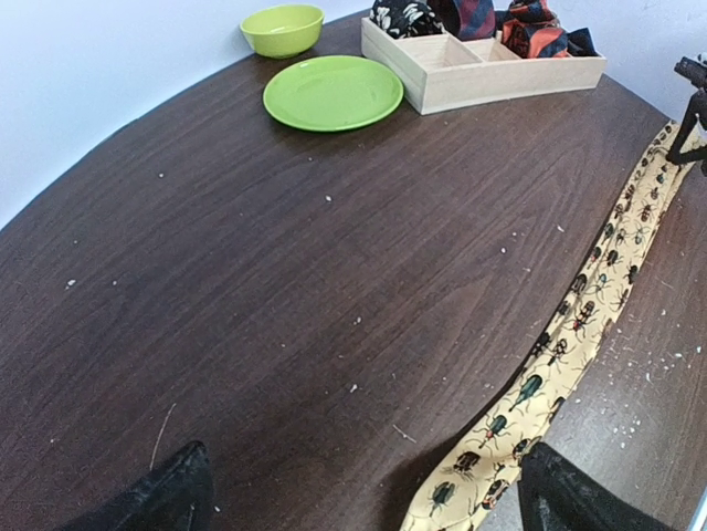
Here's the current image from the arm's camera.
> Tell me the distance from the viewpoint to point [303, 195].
Around 0.313 m.
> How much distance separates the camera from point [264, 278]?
Around 0.274 m.
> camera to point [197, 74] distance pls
Around 0.427 m.
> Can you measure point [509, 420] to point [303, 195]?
Around 0.240 m.
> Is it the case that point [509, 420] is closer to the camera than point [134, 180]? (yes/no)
Yes.
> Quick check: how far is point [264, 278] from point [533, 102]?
Around 0.378 m.
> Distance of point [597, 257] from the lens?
Around 0.283 m.
